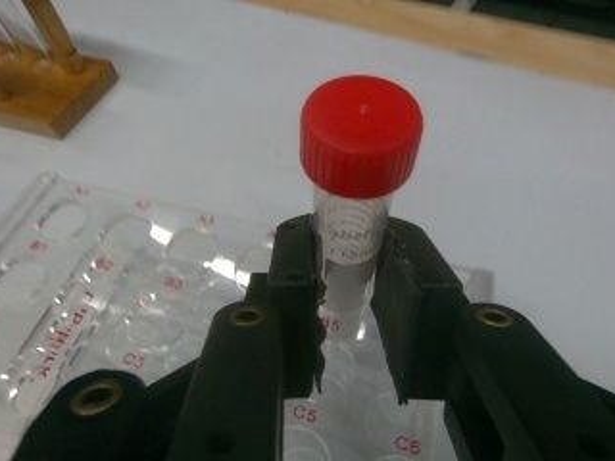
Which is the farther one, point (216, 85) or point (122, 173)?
point (216, 85)

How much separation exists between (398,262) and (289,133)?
197 mm

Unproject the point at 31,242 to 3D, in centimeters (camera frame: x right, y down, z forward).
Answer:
(-8.9, 0.4, 13.4)

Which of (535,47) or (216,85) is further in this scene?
(535,47)

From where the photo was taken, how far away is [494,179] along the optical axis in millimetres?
234

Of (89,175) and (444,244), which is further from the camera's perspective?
(89,175)

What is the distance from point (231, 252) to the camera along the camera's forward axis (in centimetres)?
13.1

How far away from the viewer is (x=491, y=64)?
0.968 feet

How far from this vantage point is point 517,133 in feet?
0.835

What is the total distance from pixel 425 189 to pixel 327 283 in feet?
0.517

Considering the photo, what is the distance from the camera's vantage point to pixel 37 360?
0.113 m

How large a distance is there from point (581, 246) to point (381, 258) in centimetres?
17.1

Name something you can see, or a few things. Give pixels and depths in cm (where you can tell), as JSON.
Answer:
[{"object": "red-capped tube", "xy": [360, 193], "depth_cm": 6.2}, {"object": "clear plastic rack", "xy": [43, 289]}]

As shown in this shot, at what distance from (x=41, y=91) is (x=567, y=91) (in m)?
0.346

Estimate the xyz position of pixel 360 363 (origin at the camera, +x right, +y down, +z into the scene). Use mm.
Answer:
(23, 57, 178)

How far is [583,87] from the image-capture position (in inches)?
10.93

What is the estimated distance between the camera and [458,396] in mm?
73

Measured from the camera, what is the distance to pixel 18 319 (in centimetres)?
12.0
